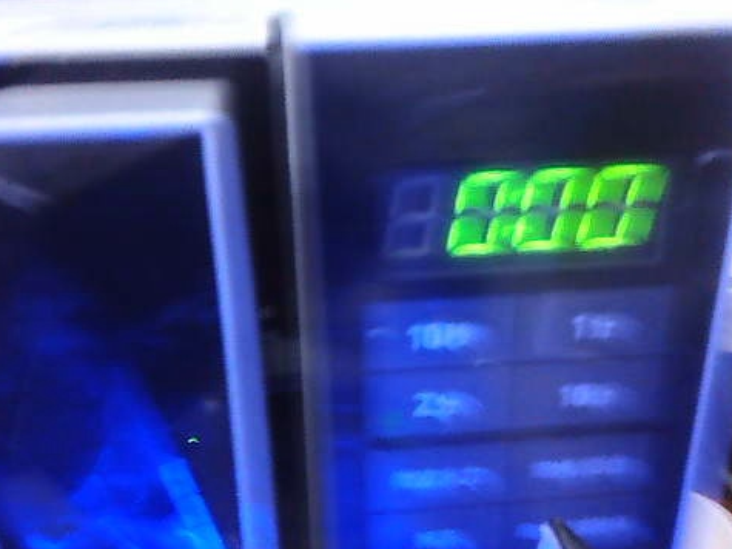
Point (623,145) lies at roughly 115 mm from the camera.
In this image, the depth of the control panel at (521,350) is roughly 128 mm.
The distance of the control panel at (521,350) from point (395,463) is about 32 mm.
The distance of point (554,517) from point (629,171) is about 70 mm.
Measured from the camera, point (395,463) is 134 mm away.
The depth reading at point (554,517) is 143 mm.
